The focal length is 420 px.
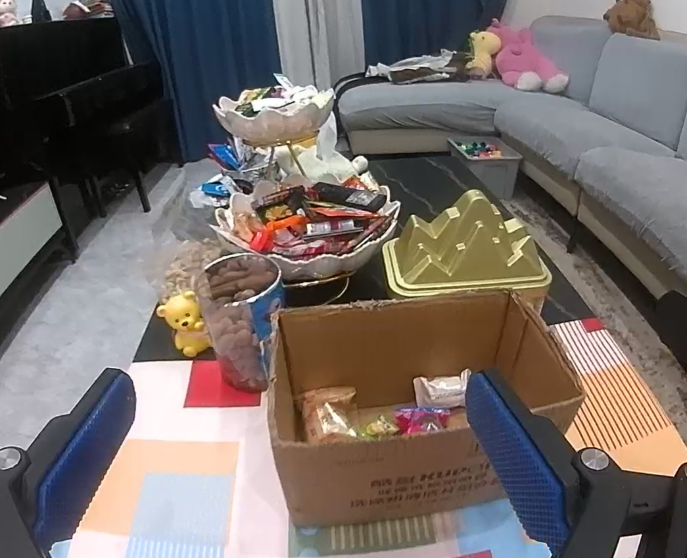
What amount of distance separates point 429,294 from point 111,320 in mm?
1157

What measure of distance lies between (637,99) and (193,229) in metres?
1.93

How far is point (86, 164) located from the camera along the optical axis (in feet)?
5.52

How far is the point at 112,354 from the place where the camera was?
1091 mm

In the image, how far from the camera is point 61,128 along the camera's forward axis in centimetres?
129.3

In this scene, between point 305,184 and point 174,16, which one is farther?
point 174,16

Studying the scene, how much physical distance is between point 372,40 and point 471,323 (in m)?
2.50

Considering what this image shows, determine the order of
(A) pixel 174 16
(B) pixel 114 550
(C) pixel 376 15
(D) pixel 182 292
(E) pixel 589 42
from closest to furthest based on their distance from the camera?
(B) pixel 114 550 → (D) pixel 182 292 → (E) pixel 589 42 → (A) pixel 174 16 → (C) pixel 376 15

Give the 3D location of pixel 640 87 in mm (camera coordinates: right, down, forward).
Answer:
(1396, -834, 1395)

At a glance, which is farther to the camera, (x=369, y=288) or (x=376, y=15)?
(x=376, y=15)

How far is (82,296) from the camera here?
4.399ft

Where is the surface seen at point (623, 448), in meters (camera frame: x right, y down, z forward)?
(0.323, 0.195, 0.366)

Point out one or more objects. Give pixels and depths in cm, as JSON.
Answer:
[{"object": "colourful checked mat", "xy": [196, 479], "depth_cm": 37.9}, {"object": "open cardboard box", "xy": [372, 479], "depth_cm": 28.1}, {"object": "orange-brown packet", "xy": [328, 411], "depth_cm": 39.2}]

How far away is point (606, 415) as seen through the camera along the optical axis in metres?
0.41

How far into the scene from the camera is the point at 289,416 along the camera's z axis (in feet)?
1.17

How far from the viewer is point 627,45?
144.4cm

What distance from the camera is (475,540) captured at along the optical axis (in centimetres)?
31.6

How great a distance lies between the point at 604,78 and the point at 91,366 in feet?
8.21
